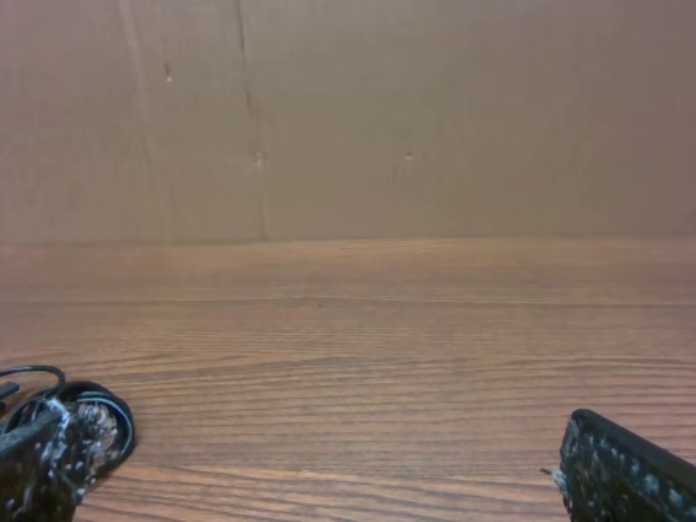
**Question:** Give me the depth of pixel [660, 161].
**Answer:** 57.3 centimeters

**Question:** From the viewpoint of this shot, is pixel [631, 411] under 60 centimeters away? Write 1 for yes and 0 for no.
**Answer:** 1

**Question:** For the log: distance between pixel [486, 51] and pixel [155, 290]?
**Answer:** 46.5 centimeters

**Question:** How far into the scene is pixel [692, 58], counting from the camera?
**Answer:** 52.1 centimeters

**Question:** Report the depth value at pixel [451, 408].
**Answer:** 35.1 centimeters

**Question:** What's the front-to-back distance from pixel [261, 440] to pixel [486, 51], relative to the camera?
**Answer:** 20.2 centimeters

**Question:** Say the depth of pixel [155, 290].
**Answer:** 53.6 centimeters

